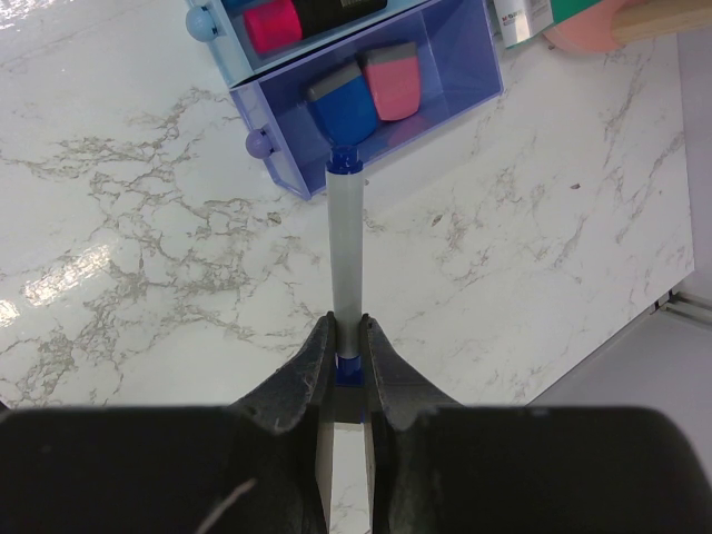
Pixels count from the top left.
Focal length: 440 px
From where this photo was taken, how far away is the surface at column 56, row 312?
about 29.7cm
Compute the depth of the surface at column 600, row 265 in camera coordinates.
about 51.0cm
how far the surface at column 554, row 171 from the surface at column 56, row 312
about 45.5cm
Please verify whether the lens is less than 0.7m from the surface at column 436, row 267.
yes
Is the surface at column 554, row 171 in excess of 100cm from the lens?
no
